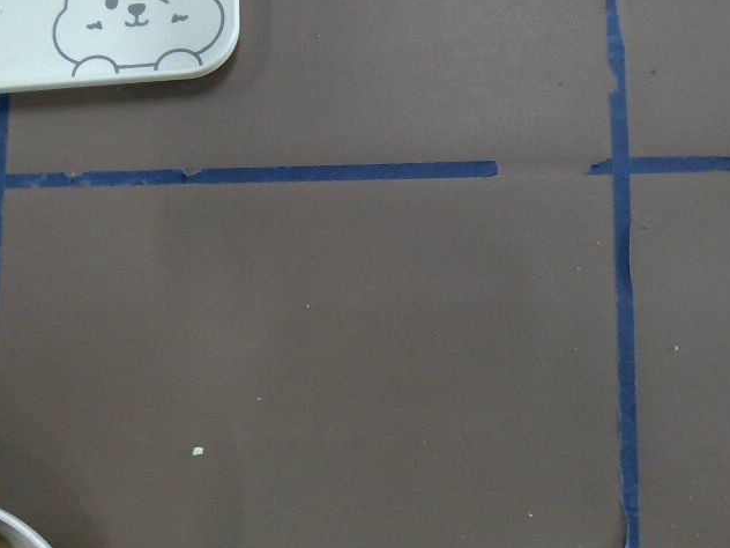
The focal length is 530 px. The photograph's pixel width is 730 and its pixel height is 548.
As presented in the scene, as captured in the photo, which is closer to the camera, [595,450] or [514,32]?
[595,450]

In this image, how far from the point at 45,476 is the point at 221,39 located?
0.983 feet

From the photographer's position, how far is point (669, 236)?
1.032ft

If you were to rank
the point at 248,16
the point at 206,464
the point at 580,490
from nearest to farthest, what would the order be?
the point at 580,490 < the point at 206,464 < the point at 248,16

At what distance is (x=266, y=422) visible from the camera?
0.327 m

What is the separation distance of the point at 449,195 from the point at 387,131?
57 millimetres

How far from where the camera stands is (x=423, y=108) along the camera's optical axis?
1.094 ft

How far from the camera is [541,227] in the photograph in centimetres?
32.1

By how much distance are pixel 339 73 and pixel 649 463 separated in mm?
299

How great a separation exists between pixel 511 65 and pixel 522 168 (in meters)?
0.065

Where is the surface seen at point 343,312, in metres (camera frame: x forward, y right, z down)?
(0.328, -0.013, 0.024)

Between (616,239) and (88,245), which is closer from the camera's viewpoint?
(616,239)

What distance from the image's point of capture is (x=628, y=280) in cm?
31.5

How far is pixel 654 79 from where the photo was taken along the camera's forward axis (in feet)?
1.057

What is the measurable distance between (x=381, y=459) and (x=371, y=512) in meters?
0.031

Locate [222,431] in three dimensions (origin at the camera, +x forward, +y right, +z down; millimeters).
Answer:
(329, -88, 97)

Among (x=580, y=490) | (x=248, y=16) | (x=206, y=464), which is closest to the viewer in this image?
(x=580, y=490)

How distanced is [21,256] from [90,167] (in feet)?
0.242

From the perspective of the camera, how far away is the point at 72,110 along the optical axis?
0.354m

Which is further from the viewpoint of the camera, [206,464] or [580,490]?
[206,464]

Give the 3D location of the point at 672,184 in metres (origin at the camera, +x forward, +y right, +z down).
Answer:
(0.317, 0.183, -0.053)

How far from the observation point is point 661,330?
0.311m

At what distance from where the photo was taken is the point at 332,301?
12.97 inches
